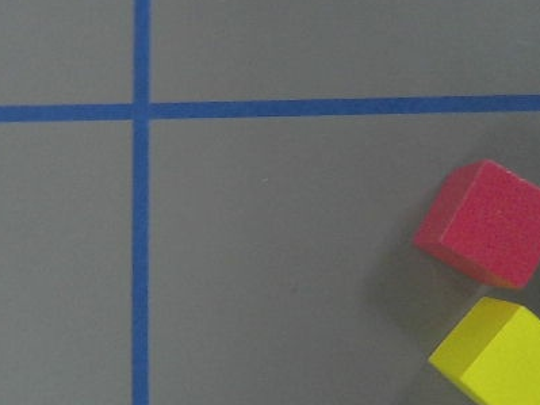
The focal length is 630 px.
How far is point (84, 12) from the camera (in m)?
0.383
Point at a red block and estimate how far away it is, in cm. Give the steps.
Location: (490, 225)
Endpoints: (464, 271), (517, 177)
Size in the image = √((517 − 464)² + (271 − 177)²) = 108 px
True size ≈ 5.7 cm
Distance = focal length × true size / size in the image = 630 × 5.7 / 108 = 33.2 cm
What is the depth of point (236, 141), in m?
0.376
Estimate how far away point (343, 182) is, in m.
0.374
